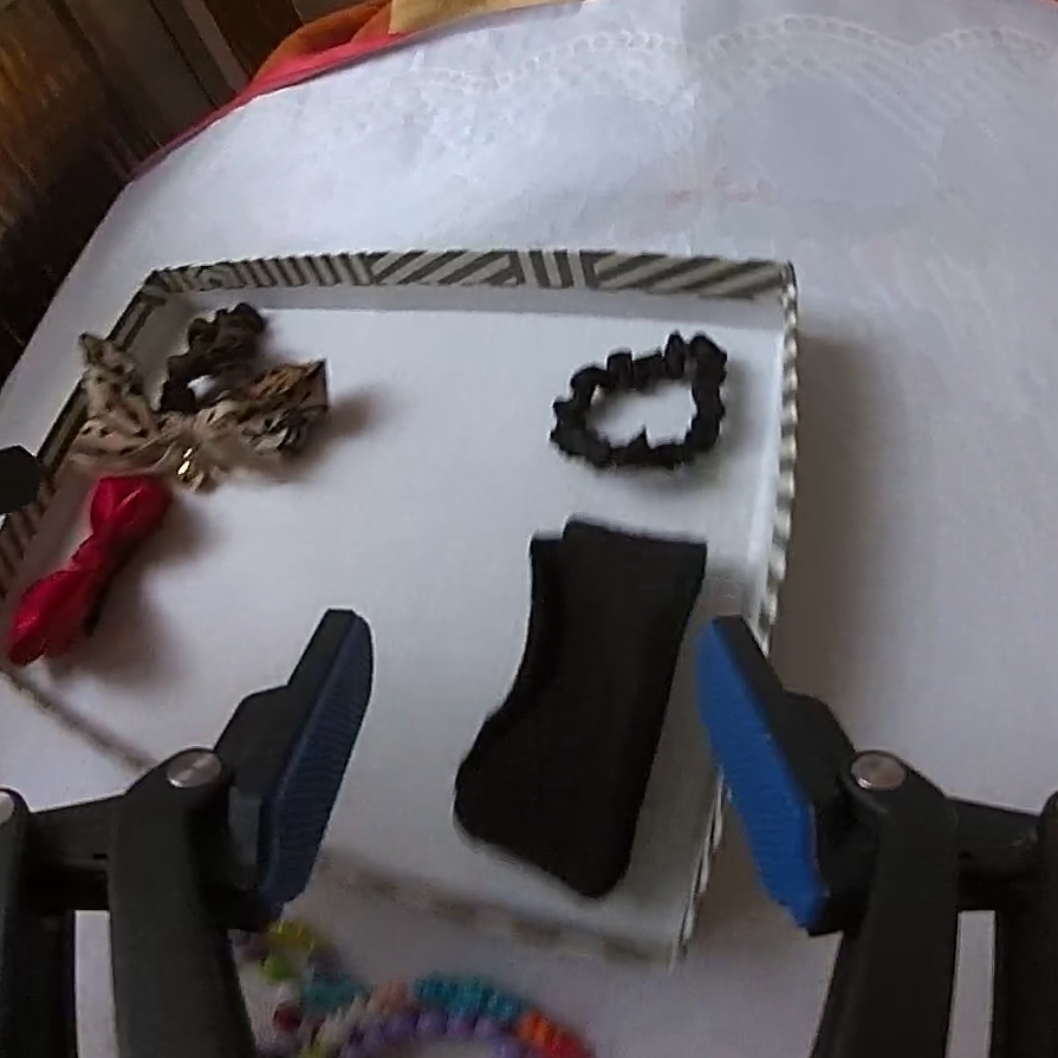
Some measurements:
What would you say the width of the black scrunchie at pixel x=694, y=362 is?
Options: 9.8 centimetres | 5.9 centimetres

5.9 centimetres

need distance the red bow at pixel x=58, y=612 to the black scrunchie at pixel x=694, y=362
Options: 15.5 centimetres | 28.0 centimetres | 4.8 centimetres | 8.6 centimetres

28.0 centimetres

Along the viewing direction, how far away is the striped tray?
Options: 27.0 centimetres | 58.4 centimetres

27.0 centimetres

